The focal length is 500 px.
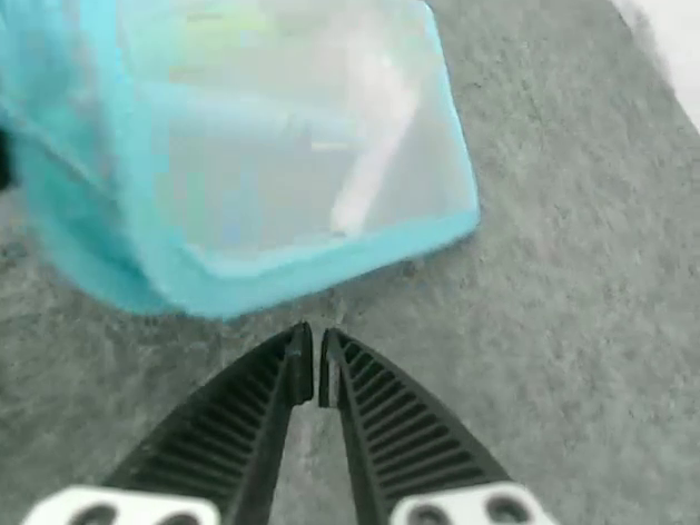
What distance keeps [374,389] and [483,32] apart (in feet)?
0.855

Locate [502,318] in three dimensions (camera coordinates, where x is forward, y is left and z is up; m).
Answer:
(0.255, -0.078, -0.029)

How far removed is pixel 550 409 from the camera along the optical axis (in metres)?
0.250

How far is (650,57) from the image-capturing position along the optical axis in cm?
33.4

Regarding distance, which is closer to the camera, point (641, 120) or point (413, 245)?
point (413, 245)

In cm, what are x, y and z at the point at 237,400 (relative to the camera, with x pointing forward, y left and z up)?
(10.2, 2.3, -2.8)

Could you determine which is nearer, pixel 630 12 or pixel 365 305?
pixel 365 305

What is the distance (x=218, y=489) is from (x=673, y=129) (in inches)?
14.10

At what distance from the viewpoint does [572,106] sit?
30.5 cm

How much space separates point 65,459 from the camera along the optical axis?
0.189 metres

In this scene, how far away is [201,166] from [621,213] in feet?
0.787

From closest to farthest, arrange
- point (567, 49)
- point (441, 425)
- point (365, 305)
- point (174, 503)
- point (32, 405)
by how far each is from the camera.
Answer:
point (174, 503)
point (441, 425)
point (32, 405)
point (365, 305)
point (567, 49)

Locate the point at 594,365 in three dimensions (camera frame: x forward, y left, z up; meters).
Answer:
(0.264, -0.129, -0.054)

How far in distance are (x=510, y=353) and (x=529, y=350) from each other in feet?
0.037

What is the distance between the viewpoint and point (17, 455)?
185 mm

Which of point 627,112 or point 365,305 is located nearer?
point 365,305

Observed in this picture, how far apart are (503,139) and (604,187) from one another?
0.070 meters

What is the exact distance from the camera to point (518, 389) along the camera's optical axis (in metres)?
0.248

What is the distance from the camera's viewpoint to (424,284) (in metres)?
0.248

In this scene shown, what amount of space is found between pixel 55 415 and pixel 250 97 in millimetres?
146

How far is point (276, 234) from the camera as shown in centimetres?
20.3

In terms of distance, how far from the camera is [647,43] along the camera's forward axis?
0.334 metres

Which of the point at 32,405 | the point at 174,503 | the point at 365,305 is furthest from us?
the point at 365,305
